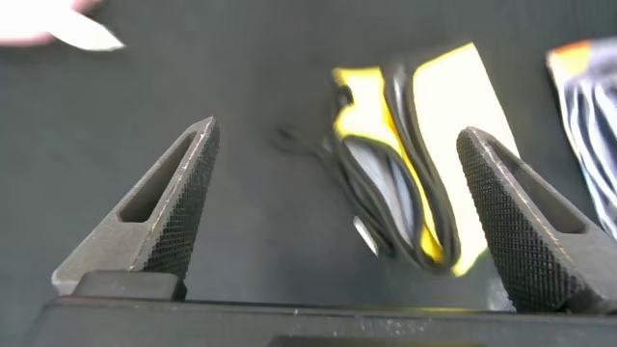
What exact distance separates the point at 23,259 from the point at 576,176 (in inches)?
18.03

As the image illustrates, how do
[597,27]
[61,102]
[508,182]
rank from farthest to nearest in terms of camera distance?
[597,27], [61,102], [508,182]

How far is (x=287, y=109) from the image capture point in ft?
0.84

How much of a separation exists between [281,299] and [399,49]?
240mm

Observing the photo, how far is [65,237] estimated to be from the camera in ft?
0.69

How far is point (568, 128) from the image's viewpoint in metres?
0.29

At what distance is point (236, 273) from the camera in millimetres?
228

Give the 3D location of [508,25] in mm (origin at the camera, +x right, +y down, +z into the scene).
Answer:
(208, -148, 311)

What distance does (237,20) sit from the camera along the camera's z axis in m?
0.26

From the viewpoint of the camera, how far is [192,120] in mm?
241

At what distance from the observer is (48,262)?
0.681 feet

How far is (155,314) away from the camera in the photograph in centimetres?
4.9

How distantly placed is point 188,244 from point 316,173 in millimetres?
169

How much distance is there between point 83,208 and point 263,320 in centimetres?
22.4

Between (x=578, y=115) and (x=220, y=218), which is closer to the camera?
(x=220, y=218)

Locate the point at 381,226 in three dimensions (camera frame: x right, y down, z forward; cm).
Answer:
(6.2, 4.2, 24.4)

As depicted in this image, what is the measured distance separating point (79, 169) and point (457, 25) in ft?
1.15

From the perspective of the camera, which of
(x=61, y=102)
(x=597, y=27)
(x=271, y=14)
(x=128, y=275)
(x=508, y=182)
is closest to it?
(x=128, y=275)

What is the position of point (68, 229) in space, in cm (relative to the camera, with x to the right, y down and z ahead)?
(-16.2, 4.0, 21.3)

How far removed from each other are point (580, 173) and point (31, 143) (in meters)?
0.46

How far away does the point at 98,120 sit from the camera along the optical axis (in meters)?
0.23

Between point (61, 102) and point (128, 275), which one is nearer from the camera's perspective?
point (128, 275)

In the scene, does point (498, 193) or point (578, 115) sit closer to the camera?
point (498, 193)
